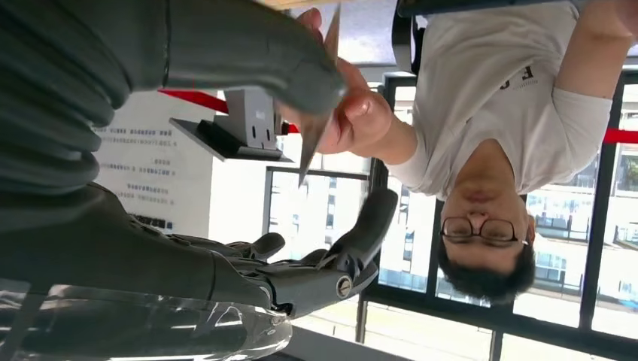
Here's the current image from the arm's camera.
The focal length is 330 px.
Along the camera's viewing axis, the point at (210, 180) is 3.09 meters out.
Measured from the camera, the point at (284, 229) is 4.02 meters away.
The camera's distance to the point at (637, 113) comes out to 2.76 meters.
